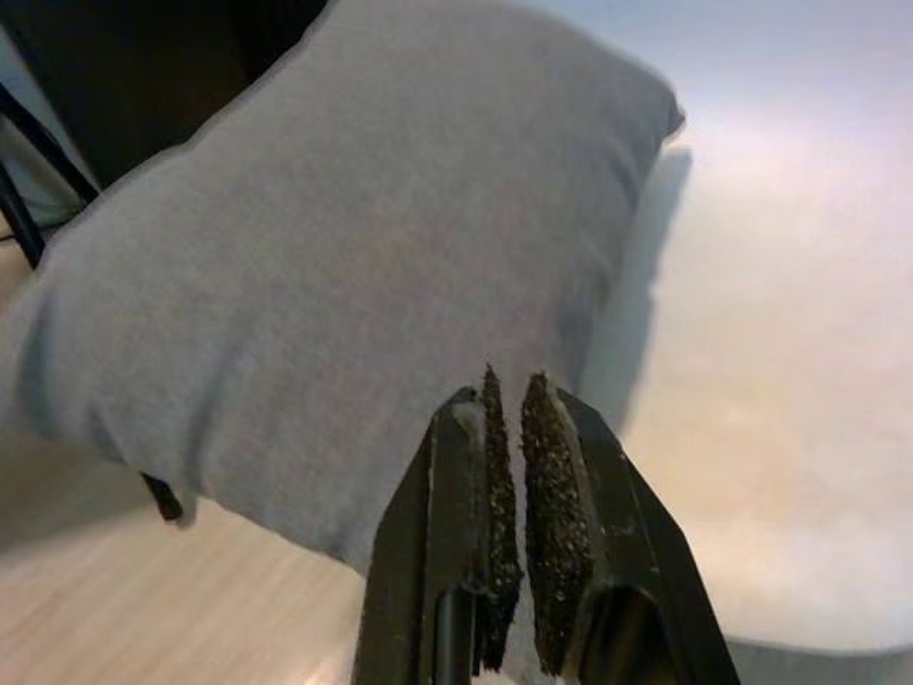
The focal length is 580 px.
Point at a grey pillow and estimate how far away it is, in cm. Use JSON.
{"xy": [401, 217], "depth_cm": 24.0}
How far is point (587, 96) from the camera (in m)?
0.336
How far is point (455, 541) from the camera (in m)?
0.071
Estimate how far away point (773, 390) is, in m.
0.309
